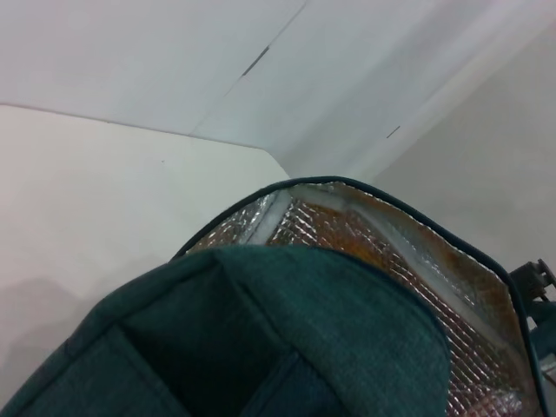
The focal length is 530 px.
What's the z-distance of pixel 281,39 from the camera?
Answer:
Looks like 22.8 inches.
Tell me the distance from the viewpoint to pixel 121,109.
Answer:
I'd estimate 20.2 inches.
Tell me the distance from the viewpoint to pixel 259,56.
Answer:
It's about 22.9 inches away.
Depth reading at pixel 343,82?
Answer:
Approximately 31.1 inches.
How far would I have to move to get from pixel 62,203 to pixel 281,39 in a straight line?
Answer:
It comes to 12.3 inches.
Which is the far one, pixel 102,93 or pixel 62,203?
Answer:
Probably pixel 102,93.
